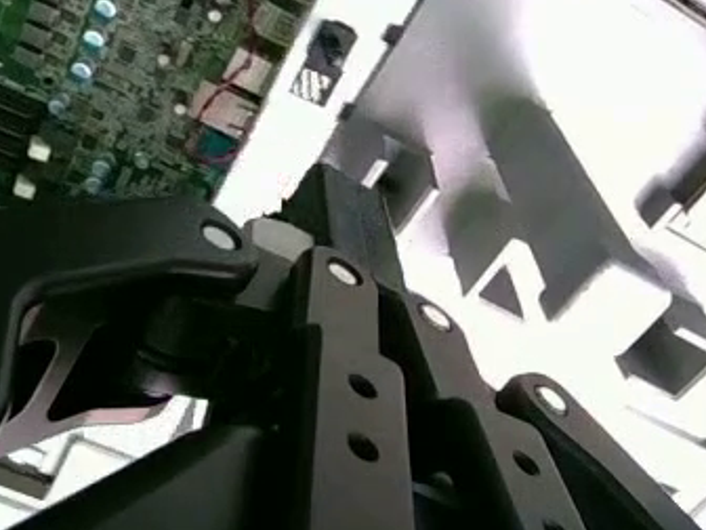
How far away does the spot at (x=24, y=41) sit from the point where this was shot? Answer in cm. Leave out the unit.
32.8
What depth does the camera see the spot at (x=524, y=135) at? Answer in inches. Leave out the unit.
14.3
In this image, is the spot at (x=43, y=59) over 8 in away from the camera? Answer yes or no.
Yes.
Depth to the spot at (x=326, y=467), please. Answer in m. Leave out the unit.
0.077
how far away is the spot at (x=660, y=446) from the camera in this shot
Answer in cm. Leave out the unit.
49.3
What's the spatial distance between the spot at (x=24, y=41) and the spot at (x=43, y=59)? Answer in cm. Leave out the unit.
1.1
